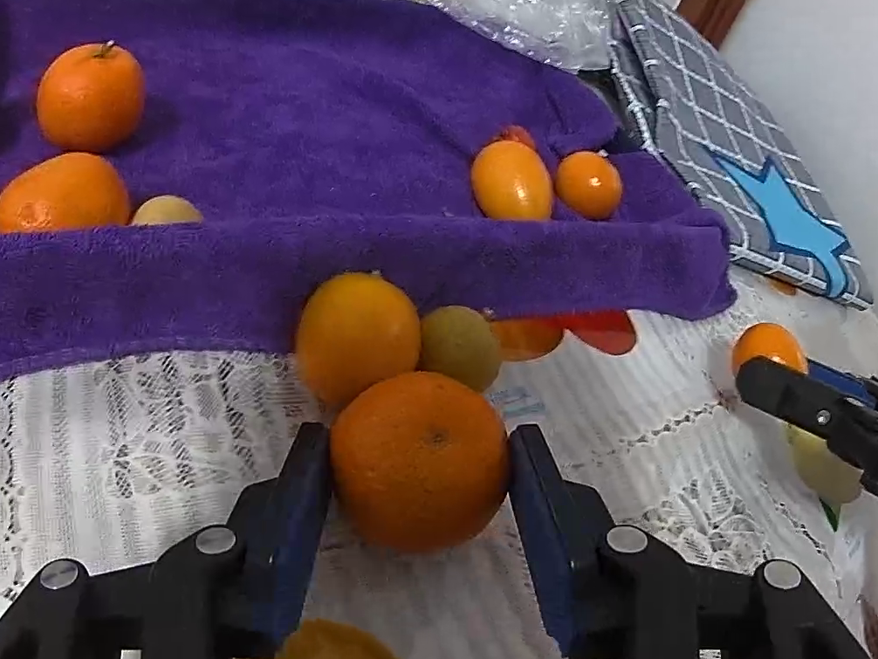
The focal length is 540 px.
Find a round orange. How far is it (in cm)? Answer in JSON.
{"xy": [420, 461], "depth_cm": 10.4}
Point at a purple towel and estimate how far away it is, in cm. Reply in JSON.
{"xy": [323, 126], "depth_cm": 22.2}
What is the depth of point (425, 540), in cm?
10.6
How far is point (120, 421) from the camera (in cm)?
11.7
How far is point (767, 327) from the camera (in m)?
0.18
